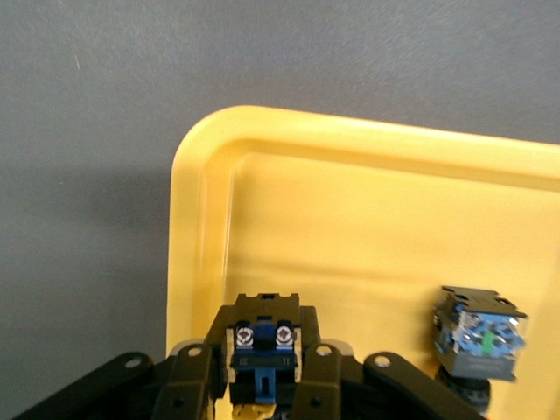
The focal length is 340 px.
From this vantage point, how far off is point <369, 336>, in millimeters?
207 mm.

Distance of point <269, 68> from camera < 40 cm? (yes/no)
Yes.

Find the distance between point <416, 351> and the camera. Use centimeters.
21 cm.

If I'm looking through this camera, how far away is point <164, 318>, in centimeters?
22 cm.

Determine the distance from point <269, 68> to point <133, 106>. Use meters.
0.08 m.

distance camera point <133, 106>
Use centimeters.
18 cm.

